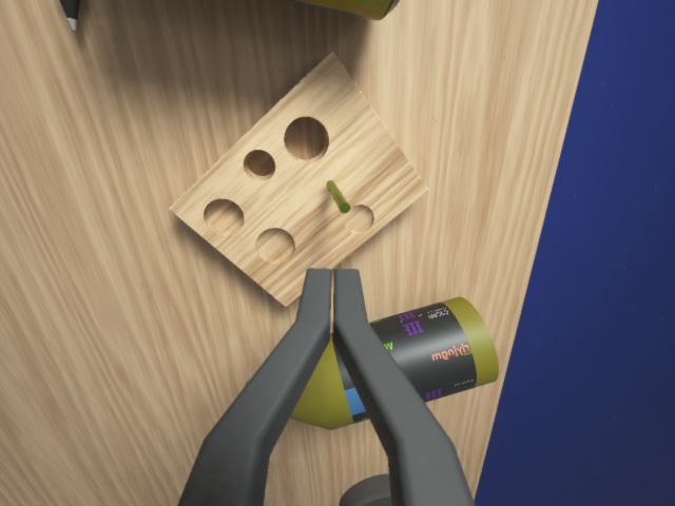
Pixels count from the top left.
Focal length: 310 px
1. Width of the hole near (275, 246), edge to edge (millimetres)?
Around 24 millimeters
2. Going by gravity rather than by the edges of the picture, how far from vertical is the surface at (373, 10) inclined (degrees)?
Around 10 deg
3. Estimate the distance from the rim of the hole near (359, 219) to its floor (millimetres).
Around 3 millimeters
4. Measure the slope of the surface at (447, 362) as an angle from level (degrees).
Around 29 deg
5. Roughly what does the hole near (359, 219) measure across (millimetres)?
Around 18 millimeters
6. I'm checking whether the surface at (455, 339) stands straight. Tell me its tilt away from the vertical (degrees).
Around 40 deg
